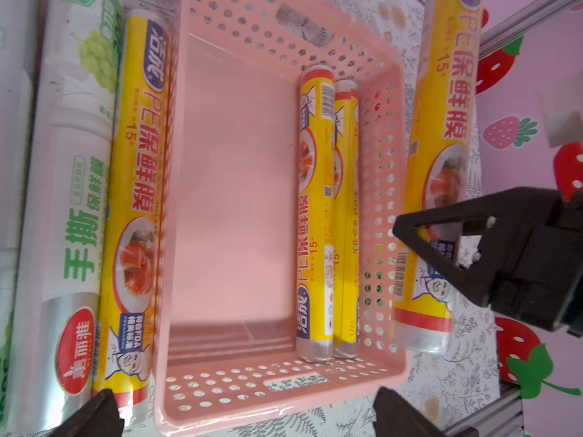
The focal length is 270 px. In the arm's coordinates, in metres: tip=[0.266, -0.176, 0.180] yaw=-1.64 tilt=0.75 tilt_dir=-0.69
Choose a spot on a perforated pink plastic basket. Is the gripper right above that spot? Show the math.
Perforated pink plastic basket: pixel (275, 388)
Where the gripper would land: (174, 333)
Offset right in the image: about 0.076 m
Offset up in the image: about -0.043 m
Image right, in the arm's axes = (cos(yaw), sin(yaw)) = (cos(-1.64), sin(-1.64)) = (-0.069, -0.998)
Image up, in the arm's axes = (-sin(yaw), cos(yaw)) = (0.998, -0.069)
Move = offset right * image right + offset up * image up = 0.076 * (-0.069, -0.998) + (-0.043) * (0.998, -0.069) = (-0.048, -0.073) m
Goal = tip + move = (0.266, -0.176) + (-0.048, -0.073) = (0.218, -0.249) m
Distance to move = sqrt((-0.048)^2 + (-0.073)^2) = 0.087 m
Lined up (within 0.02 m)? 0.087 >= 0.02, so no
